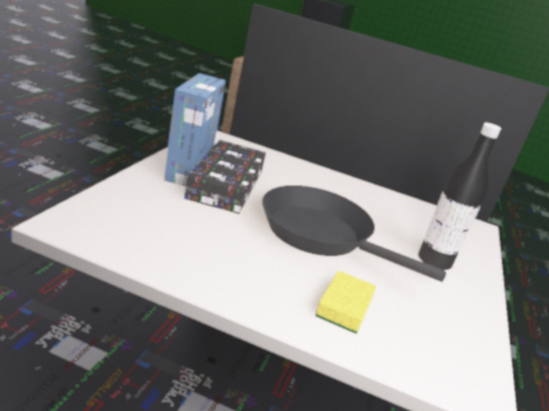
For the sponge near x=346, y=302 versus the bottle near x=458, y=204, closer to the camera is the sponge.
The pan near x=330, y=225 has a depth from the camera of 43.9 inches.
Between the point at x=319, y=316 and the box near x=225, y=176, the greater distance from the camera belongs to the box near x=225, y=176.
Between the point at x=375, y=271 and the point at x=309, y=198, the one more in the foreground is the point at x=375, y=271.
